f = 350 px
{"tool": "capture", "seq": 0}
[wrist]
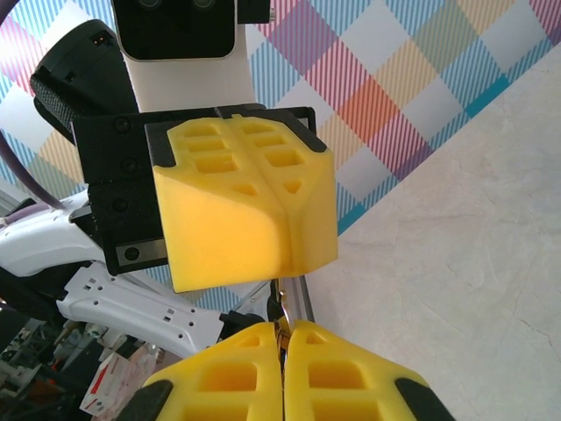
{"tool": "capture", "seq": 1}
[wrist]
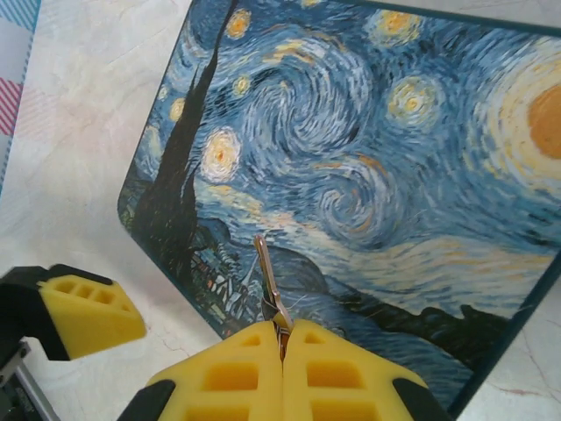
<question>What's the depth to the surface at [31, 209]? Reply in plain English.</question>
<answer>The depth at the surface at [31, 209] is 45.0 cm.</answer>
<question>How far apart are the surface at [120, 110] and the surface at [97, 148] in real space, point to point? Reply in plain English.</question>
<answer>The distance separating the surface at [120, 110] and the surface at [97, 148] is roughly 5.1 cm.</answer>
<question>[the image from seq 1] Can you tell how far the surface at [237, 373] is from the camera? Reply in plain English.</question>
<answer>The surface at [237, 373] is at a depth of 7.2 cm.</answer>
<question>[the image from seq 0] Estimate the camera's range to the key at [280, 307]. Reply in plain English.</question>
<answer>Seen from the camera, the key at [280, 307] lies at a depth of 8.9 cm.</answer>
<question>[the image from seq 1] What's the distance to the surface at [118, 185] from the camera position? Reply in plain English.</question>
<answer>The camera is separated from the surface at [118, 185] by 32.8 cm.</answer>
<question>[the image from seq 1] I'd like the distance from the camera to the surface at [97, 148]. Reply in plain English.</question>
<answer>From where the picture was taken, the surface at [97, 148] is about 36.0 cm away.</answer>
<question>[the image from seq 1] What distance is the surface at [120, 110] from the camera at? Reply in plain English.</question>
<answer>The surface at [120, 110] has a depth from the camera of 34.0 cm.</answer>
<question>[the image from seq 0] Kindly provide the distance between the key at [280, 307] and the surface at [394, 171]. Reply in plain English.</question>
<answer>The surface at [394, 171] lies at a distance from the key at [280, 307] of about 65.9 cm.</answer>
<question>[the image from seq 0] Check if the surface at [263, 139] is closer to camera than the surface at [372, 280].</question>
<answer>Yes.</answer>
